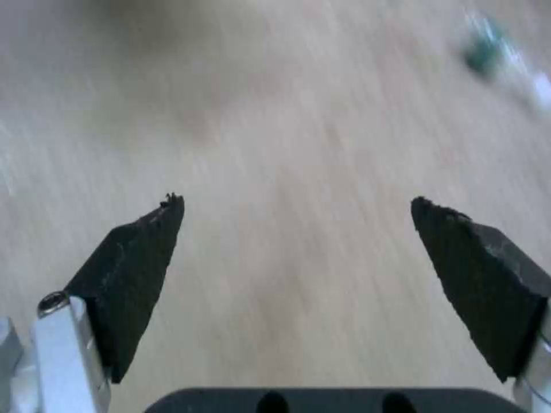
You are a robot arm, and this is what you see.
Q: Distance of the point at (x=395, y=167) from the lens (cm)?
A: 38.8 centimetres
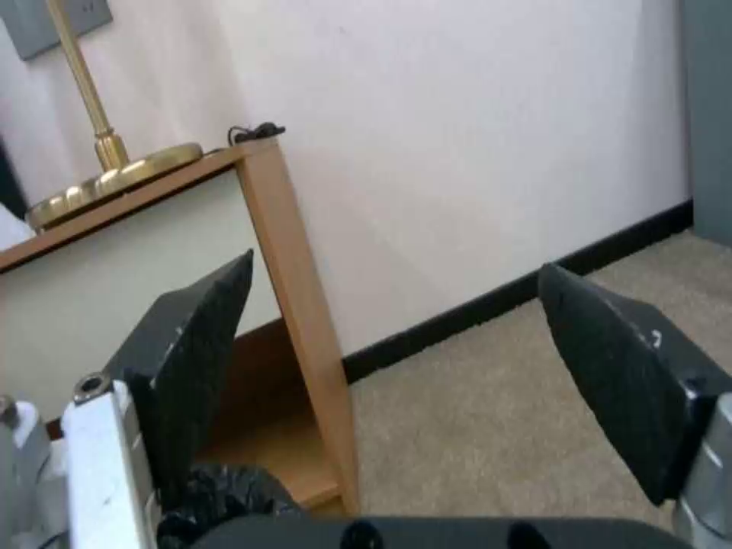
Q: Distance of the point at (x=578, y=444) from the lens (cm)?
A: 53.0 centimetres
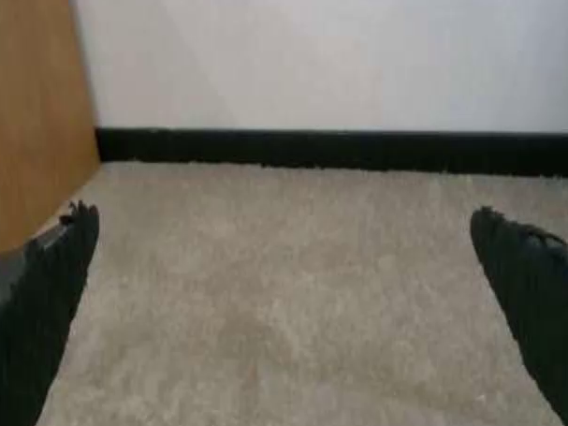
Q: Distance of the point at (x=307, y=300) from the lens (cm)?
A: 51.6 centimetres
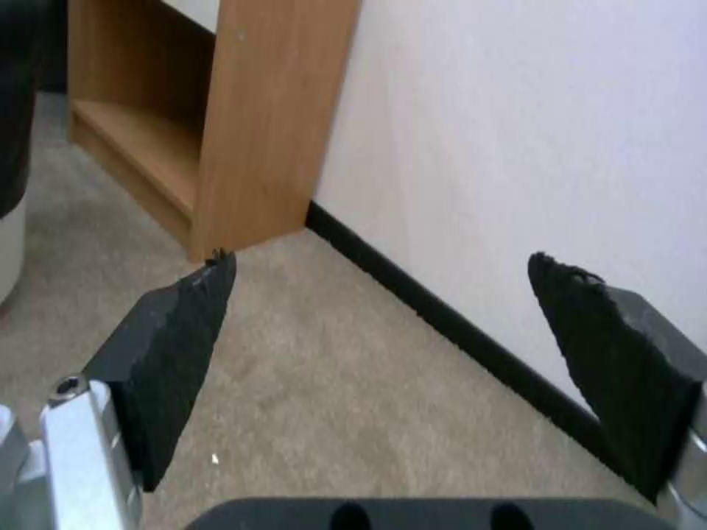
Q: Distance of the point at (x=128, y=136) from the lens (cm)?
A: 68.7 centimetres
